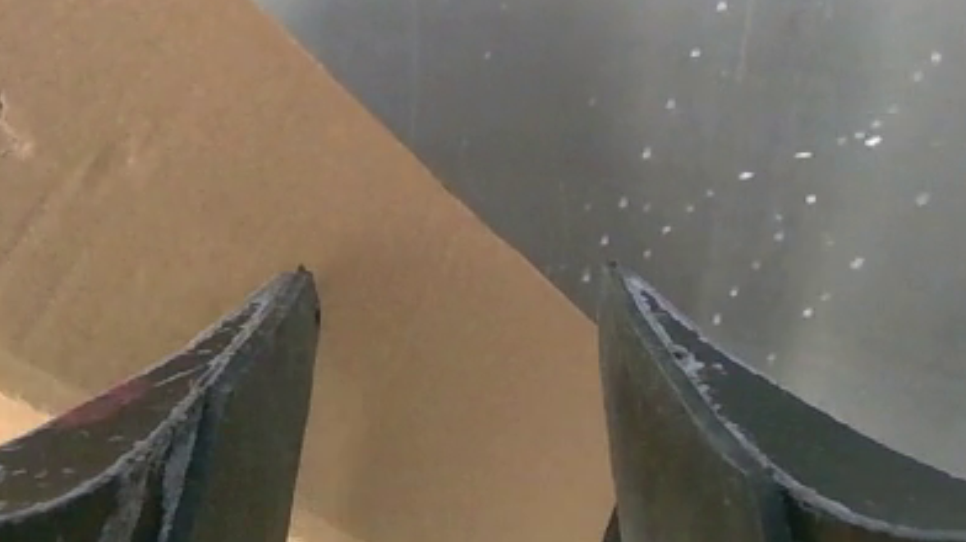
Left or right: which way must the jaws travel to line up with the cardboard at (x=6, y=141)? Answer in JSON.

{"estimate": "left"}

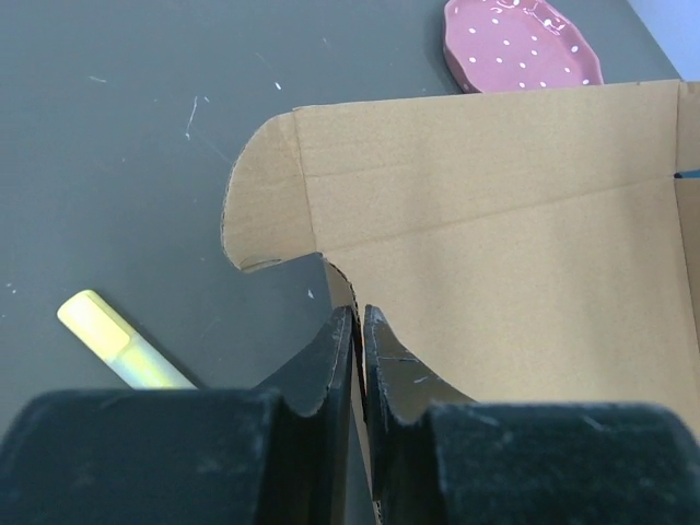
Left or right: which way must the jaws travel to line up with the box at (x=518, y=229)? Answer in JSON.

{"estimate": "right"}

